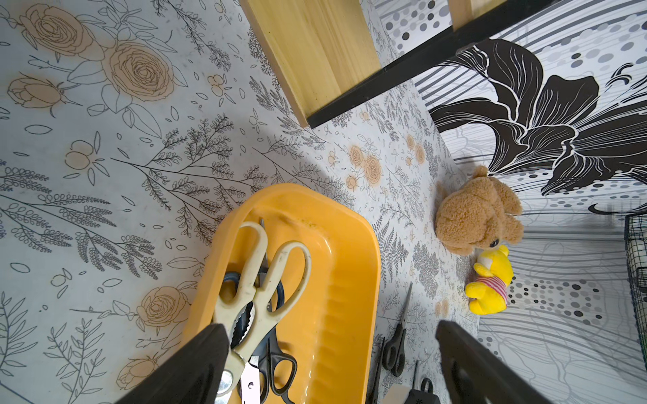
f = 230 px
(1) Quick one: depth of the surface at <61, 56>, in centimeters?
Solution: It's about 13.8 centimeters away.
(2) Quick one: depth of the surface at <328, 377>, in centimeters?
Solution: It's about 23.5 centimeters away.
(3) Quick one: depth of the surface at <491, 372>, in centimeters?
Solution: It's about 6.5 centimeters away.
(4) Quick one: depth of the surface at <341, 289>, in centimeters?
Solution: It's about 25.7 centimeters away.
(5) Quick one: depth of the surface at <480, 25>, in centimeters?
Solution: It's about 13.0 centimeters away.
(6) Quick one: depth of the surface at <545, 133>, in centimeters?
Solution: It's about 48.7 centimeters away.
